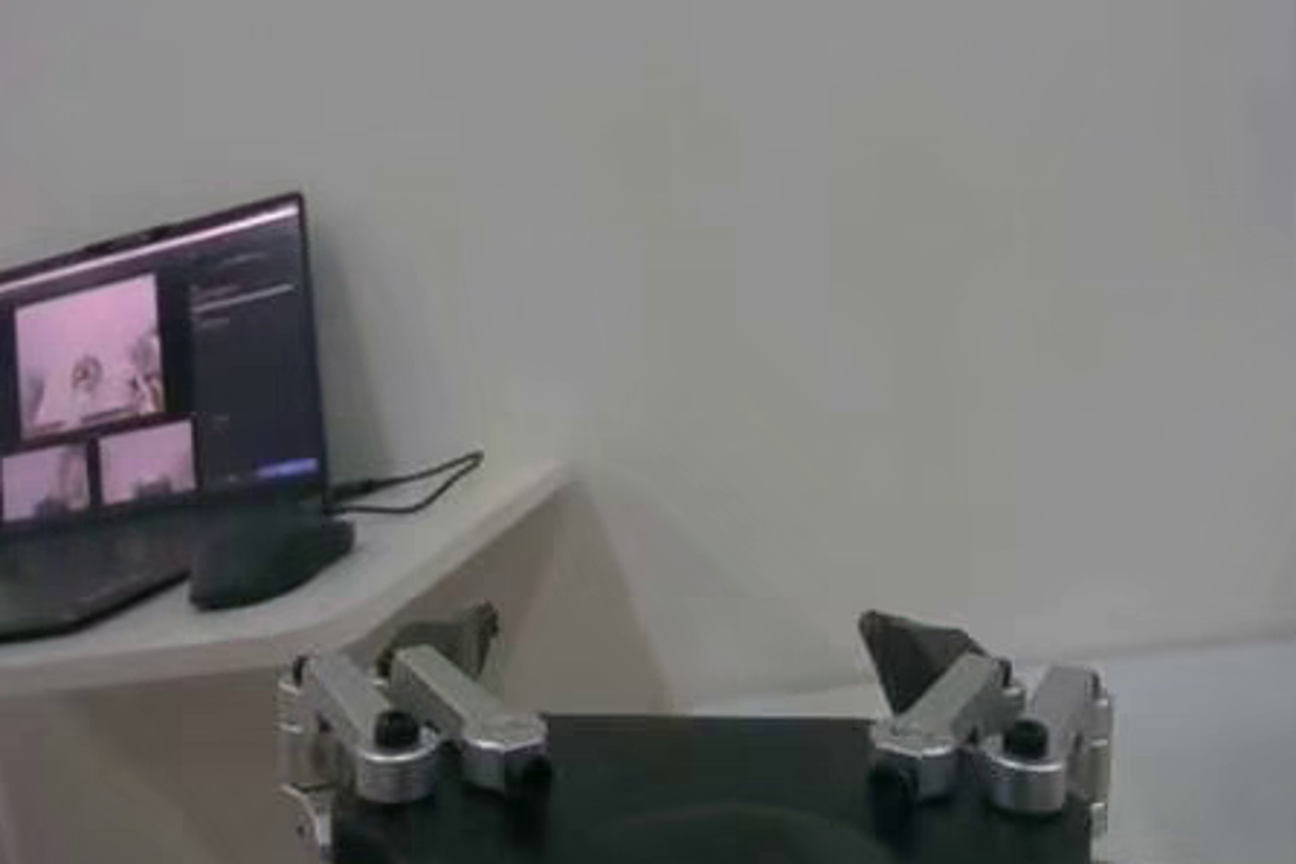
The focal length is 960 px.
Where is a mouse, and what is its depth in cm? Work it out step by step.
Position in the image: (253, 566)
Endpoints: (194, 580), (352, 545)
Size in pixels = √((352 - 194)² + (580 - 545)²) = 162 px
Actual size ≈ 8.7 cm
Distance = focal length · actual size / size in pixels = 960 · 8.7 / 162 = 51.6 cm
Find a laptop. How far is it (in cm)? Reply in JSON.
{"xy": [143, 337], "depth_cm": 78.5}
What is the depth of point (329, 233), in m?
0.778
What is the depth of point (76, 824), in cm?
91.3
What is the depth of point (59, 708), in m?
0.898
